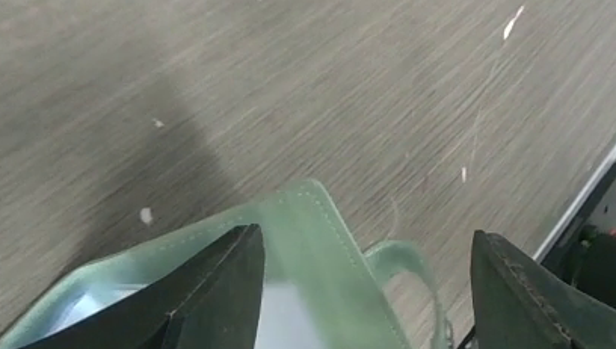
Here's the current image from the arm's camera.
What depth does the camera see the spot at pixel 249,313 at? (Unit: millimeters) About 135 millimeters from the camera.
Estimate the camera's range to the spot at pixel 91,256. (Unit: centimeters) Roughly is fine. I'd estimate 20 centimeters.
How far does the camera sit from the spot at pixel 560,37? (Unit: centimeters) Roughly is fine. I'd say 39 centimeters.
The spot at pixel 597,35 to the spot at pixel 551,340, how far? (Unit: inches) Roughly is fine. Somewhere around 16 inches.
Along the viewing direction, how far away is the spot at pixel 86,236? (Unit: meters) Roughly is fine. Close to 0.20 meters.
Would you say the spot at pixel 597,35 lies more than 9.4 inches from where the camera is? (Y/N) Y.
